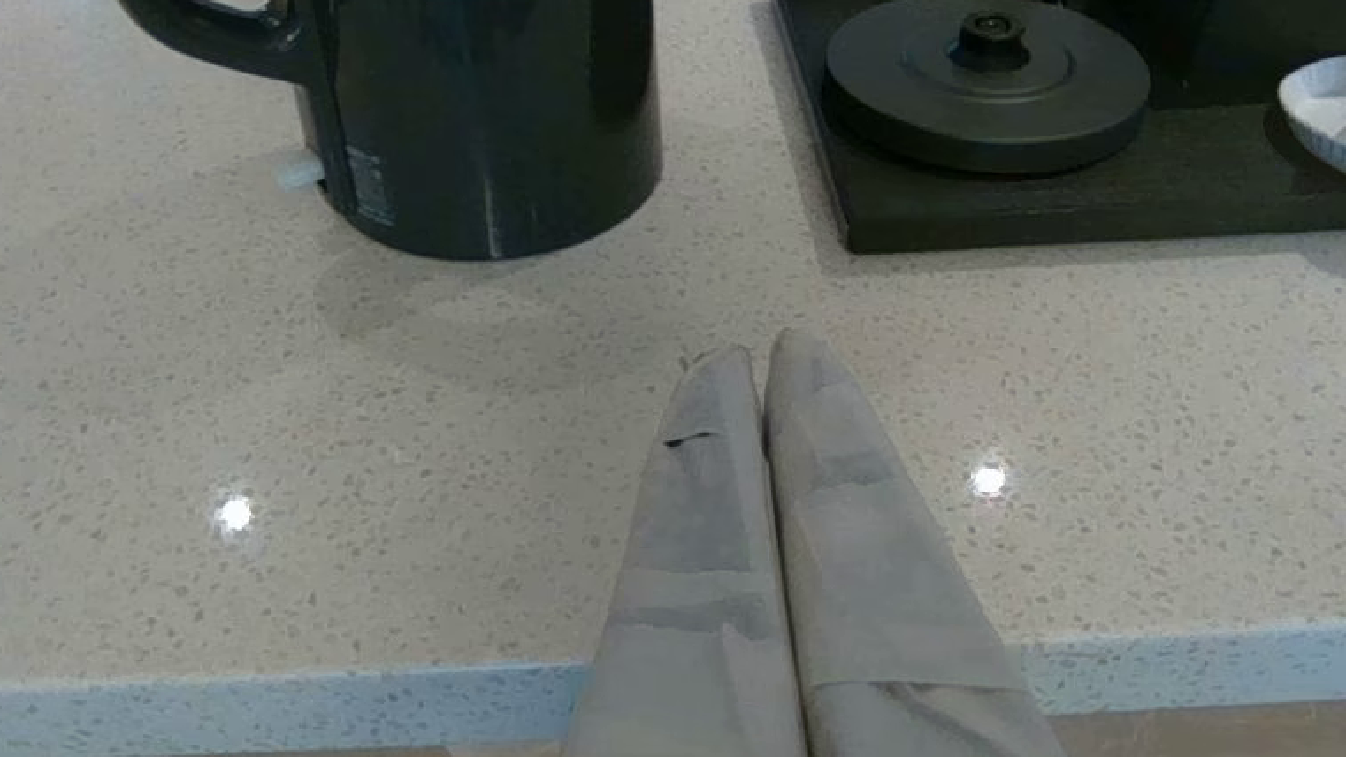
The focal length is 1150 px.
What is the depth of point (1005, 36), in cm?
48.6
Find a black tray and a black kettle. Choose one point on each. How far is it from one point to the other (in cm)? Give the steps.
Black tray: at (1214, 174), depth ≈ 46.9 cm
Black kettle: at (451, 29), depth ≈ 36.6 cm
Offset across the image ≈ 29.6 cm
Depth offset = 46.9 - 36.6 = 10.3 cm
Straight-line distance = sqrt(offset across the image^2 + depth offset^2) = sqrt(29.6^2 + 10.3^2) = 31.3 cm
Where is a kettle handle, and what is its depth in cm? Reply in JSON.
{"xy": [255, 41], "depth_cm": 36.3}
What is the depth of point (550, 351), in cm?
40.5
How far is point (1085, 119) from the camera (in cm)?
46.5
